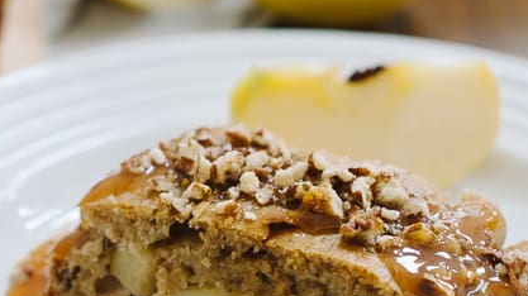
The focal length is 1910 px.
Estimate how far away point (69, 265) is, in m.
0.42
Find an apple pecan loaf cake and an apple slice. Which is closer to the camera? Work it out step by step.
Apple pecan loaf cake: at (305, 286), depth ≈ 39.6 cm
Apple slice: at (380, 113), depth ≈ 48.1 cm
Depths: 39.6 < 48.1
Closer: apple pecan loaf cake
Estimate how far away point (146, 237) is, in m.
0.41
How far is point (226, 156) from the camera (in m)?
0.41
